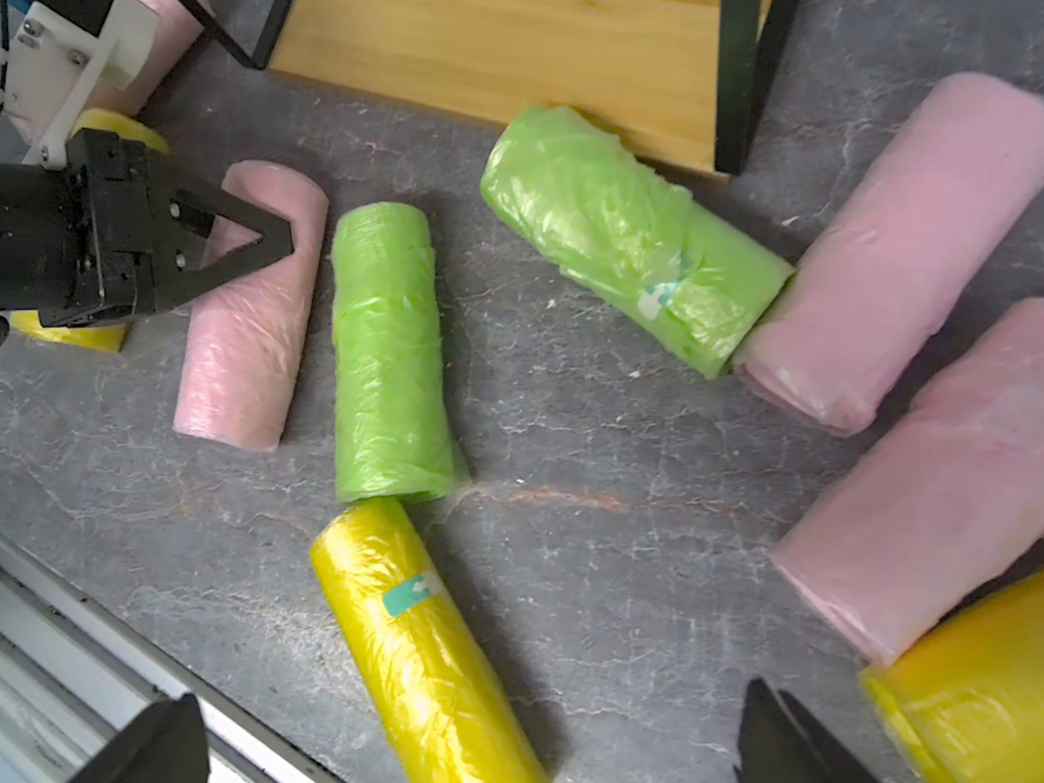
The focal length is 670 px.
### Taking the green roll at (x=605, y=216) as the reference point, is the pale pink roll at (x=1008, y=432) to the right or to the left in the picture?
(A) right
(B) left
(A)

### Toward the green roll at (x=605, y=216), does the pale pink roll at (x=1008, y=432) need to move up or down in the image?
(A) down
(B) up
(B)

